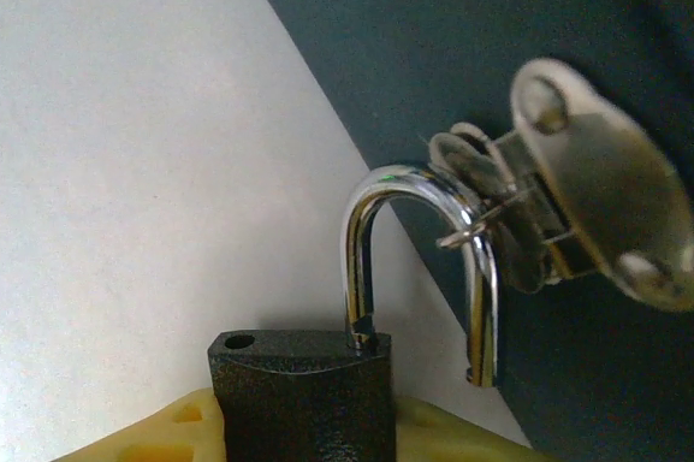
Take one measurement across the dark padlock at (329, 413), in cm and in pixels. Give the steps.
Real size: about 2.9 cm
Endpoints: (223, 417), (393, 411)
Apparent size = sqrt((393 - 223)^2 + (417 - 411)^2) = 170 px
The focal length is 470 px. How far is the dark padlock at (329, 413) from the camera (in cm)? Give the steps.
Depth = focal length * real size / apparent size = 470 * 2.9 / 170 = 8.0 cm
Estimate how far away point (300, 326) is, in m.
0.097
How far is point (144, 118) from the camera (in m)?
0.096
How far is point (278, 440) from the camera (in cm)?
7.8
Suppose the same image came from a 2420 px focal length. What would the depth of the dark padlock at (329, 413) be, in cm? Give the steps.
Depth = focal length * real size / apparent size = 2420 * 2.9 / 170 = 41.3 cm
